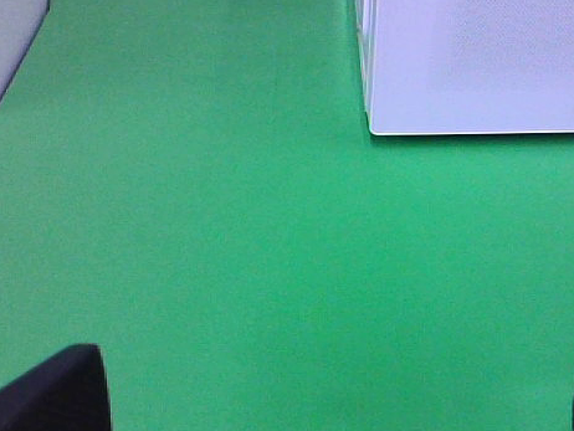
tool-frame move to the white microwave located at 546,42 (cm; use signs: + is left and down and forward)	(-16.6, -3.5, 40.5)
